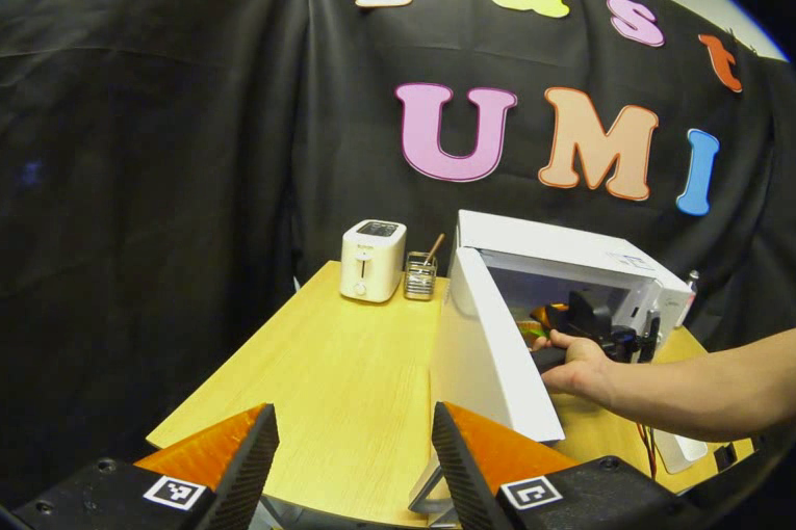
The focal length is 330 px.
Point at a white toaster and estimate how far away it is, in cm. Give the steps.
Location: (374, 240)
Endpoints: (341, 257), (402, 263)
Size in the image = sqrt((402 - 341)**2 + (263 - 257)**2) = 61 px
Physical size ~ 12.9 cm
Depth = focal length * physical size / size in the image = 330 * 12.9 / 61 = 69.8 cm
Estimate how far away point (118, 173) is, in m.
0.423
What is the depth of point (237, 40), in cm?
55.7
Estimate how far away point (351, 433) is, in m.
0.383
